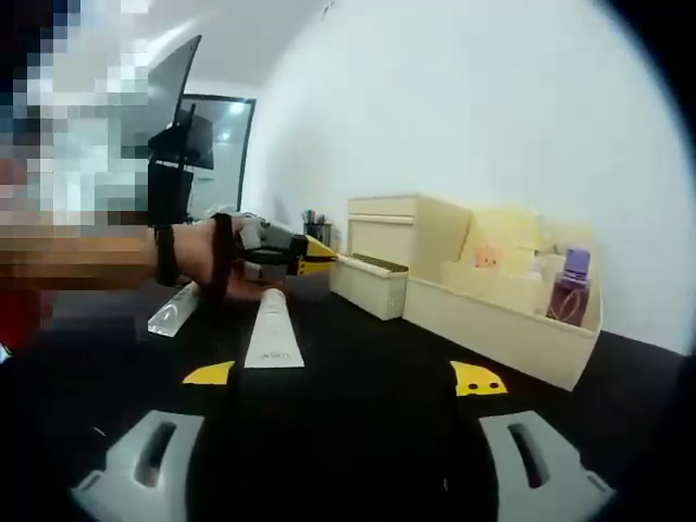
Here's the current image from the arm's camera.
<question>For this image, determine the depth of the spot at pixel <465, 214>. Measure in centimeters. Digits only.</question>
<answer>30.7</answer>
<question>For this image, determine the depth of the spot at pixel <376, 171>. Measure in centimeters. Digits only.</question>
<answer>58.6</answer>
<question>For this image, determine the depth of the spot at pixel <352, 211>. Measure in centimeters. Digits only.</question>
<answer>34.3</answer>
